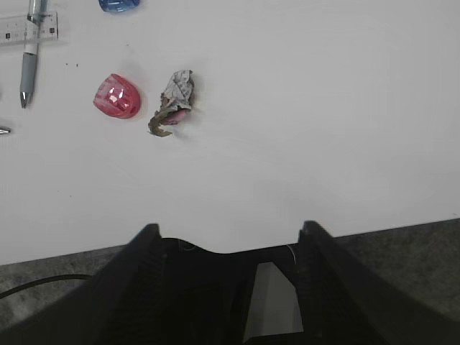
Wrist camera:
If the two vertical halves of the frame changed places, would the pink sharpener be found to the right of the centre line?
yes
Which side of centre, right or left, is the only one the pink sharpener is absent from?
right
